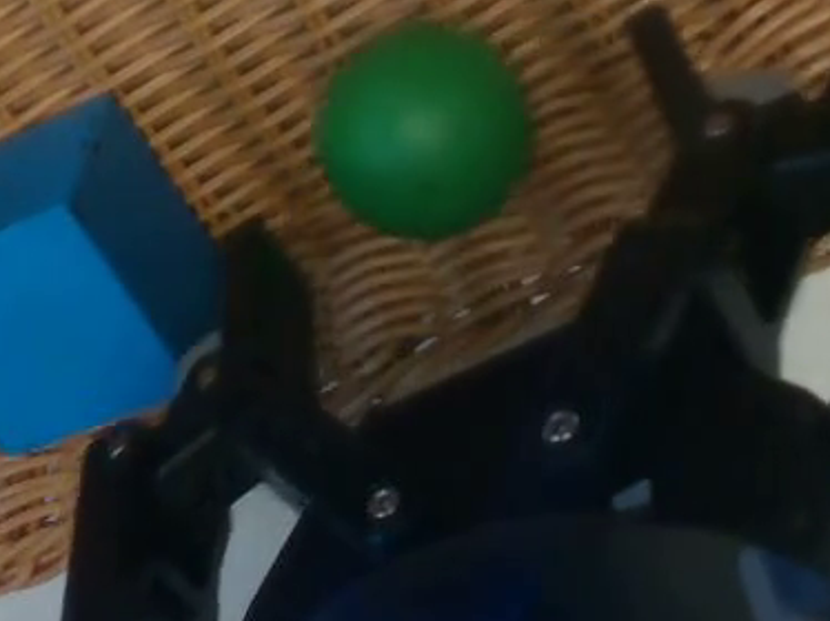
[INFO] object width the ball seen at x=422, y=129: 44 mm.
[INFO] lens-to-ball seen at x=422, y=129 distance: 265 mm.
